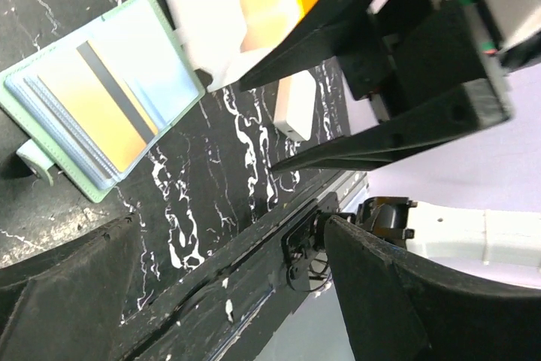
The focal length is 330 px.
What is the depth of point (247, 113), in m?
0.40
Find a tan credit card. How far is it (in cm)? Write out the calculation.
Position in the image: (95, 95)
Edges: (60, 54), (141, 150)
Apparent size = sqrt((141 - 60)^2 + (150 - 54)^2) = 126 px
True size: about 8.6 cm
Depth = focal length * true size / apparent size = 330 * 8.6 / 126 = 22.5 cm
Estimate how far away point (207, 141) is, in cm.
34.6
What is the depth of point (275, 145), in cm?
45.5
